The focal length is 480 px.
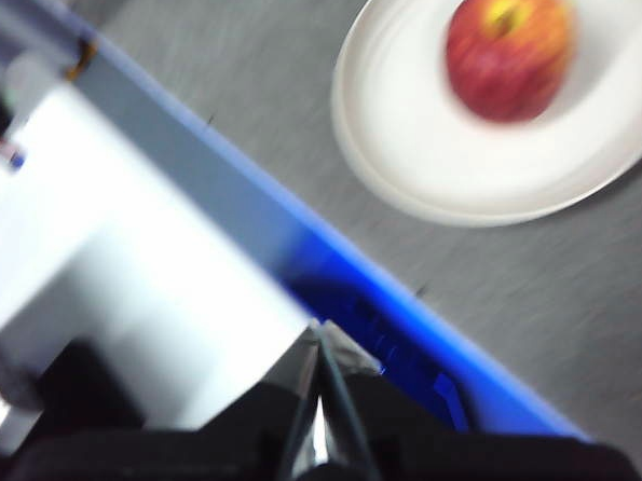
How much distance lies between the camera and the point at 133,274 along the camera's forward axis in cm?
37.8

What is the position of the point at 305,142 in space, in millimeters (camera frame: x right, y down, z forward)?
(-11, -72, 359)

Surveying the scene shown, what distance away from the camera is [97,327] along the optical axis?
0.378 m

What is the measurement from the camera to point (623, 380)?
0.851 feet

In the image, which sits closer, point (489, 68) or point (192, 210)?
point (489, 68)

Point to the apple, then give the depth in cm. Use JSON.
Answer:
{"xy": [507, 51], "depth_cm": 25.1}

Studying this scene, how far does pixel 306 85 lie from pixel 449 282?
183mm

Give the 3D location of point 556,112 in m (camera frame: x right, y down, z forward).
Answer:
(0.145, -0.079, 0.302)

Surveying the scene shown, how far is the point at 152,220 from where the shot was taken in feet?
1.257

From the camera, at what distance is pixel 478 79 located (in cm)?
26.2

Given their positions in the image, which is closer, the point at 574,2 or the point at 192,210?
the point at 574,2

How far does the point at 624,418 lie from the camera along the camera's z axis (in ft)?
0.838

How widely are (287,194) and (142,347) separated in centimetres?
15.6

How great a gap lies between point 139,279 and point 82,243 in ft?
0.230

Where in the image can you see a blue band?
(291, 245)

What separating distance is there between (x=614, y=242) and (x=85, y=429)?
1.182 feet

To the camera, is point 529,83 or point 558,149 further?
point 558,149

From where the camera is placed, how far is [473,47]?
0.848ft

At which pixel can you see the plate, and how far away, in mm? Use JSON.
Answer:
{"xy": [421, 148], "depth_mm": 325}

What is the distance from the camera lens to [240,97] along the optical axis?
1.272 feet
